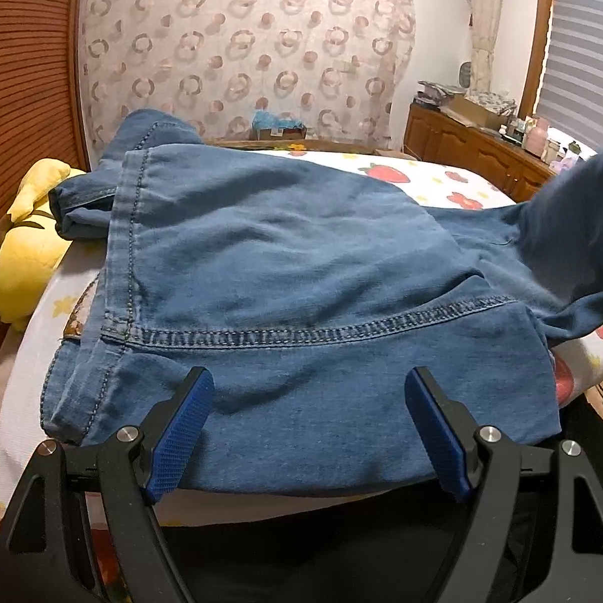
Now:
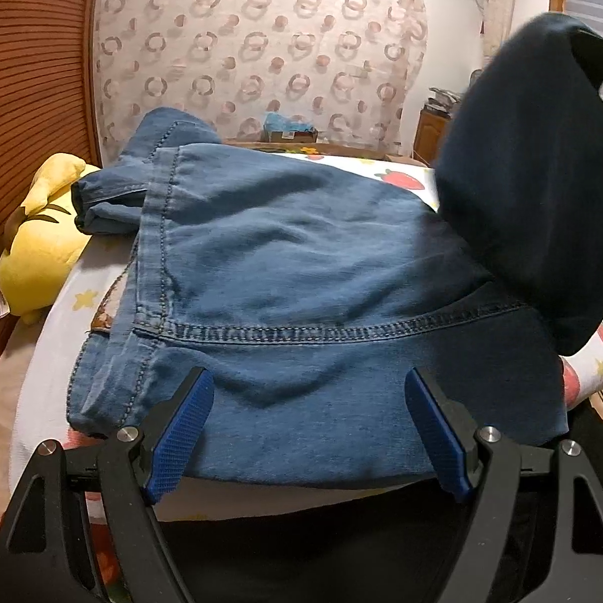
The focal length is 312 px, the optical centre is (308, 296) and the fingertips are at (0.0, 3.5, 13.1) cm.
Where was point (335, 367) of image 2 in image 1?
[305, 371]
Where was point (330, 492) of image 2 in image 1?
[301, 500]
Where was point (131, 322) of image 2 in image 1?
[99, 329]
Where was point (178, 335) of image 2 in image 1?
[144, 341]
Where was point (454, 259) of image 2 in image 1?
[435, 253]
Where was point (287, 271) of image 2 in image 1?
[257, 271]
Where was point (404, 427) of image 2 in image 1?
[380, 433]
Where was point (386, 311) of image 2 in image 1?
[361, 311]
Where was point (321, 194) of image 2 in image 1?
[296, 190]
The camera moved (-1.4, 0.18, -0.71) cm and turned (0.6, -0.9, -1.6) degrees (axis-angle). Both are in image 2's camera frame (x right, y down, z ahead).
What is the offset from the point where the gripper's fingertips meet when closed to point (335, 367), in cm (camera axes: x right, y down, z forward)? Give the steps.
Same point in image 1: (305, 371)
Lens distortion: small
Without the rotation = (305, 371) rotated by (-0.6, 0.9, 1.6) degrees = (308, 374)
Shift in x = 308 - 335 = -27 px
Pixels from centre = 308 - 308 = 0 px
Depth = (focal length * move right - pixels from centre * move ahead) / shift = (312 * (-1.4) - 0 * (-0.71)) / (-27) = (-436.8 - 0) / (-27) = -436.8 / (-27) = 16.2 cm
Right of the camera = (x - centre x) * depth / focal length = (335 - 308) * 16.2 / 312 = 1.4 cm
Down from the camera = (y - centre y) * depth / focal length = (367 - 296) * 16.2 / 312 = 3.7 cm
From the fingertips = (right, down, depth) - fingertips = (1.4, 3.7, 16.2) - (0.0, 3.5, 13.1) = (1.4, 0.2, 3.1) cm
Would the fingertips close on that exact spot? no
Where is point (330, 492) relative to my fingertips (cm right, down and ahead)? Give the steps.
Same point in image 1: (301, 500)
Lens distortion: too large to triangulate
Depth by eye ≈ 13.8 cm
Right of the camera ≈ 1.2 cm
Down from the camera ≈ 10.2 cm
From the fingertips = (right, down, depth) - fingertips = (1.2, 10.2, 13.8) - (0.0, 3.5, 13.1) = (1.2, 6.7, 0.7) cm
Would the fingertips close on that exact spot? no
